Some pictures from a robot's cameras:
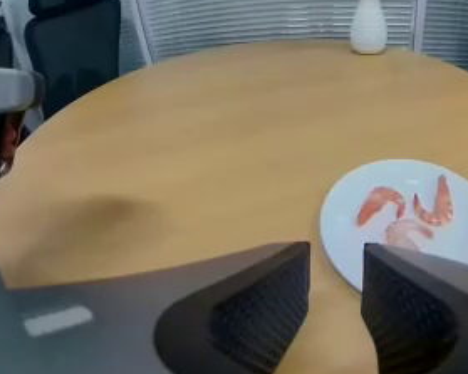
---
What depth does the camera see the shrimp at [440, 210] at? 172 mm
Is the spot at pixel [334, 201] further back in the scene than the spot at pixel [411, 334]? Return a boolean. true
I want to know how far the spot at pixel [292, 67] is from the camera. 533 mm
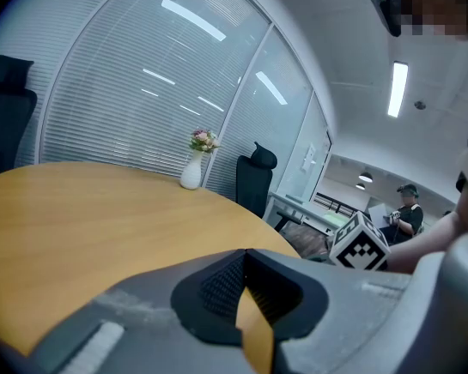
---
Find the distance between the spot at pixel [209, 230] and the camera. 361 mm
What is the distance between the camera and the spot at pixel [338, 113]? 2368 mm
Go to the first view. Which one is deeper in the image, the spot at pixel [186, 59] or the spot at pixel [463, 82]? the spot at pixel [186, 59]
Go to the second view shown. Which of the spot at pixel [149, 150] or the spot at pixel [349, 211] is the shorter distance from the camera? the spot at pixel [149, 150]
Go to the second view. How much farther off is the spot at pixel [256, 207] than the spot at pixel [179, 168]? 262 mm
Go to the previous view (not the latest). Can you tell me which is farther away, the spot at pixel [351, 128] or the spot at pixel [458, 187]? the spot at pixel [351, 128]
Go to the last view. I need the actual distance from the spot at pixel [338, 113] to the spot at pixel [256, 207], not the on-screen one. 3378 mm
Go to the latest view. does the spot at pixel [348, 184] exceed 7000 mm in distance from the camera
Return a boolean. false
